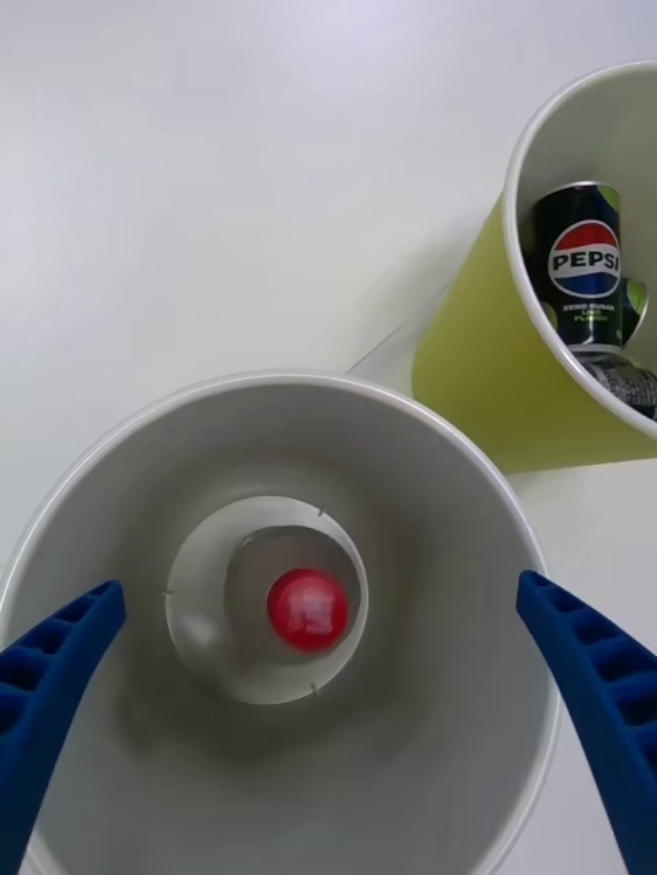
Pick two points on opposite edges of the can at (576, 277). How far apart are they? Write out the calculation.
Real size ≈ 10.2 cm
Endpoints: (574, 184), (578, 346)
Apparent size = √((578 − 574)² + (346 − 184)²) = 162 px
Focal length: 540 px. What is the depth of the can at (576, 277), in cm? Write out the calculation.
Depth = focal length × real size / apparent size = 540 × 10.2 / 162 = 34.0 cm
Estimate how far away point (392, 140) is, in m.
0.480
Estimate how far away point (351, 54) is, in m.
0.492
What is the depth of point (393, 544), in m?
0.335
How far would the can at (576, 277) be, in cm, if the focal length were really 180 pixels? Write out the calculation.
Depth = focal length × real size / apparent size = 180 × 10.2 / 162 = 11.3 cm
